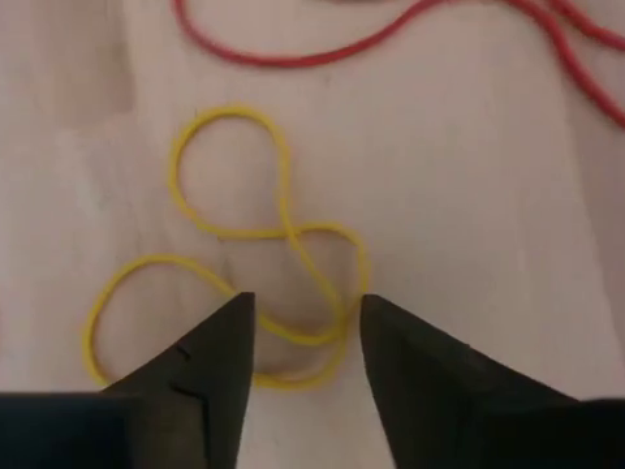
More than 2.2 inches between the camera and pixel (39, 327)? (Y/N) Y
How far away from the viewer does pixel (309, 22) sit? approximately 4.4 inches
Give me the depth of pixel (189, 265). approximately 4.4 inches
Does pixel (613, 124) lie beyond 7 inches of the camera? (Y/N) N
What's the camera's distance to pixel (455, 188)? approximately 4.6 inches
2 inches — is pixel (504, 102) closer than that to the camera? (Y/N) N
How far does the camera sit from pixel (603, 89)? approximately 4.6 inches
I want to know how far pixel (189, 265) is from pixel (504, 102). approximately 3.7 inches
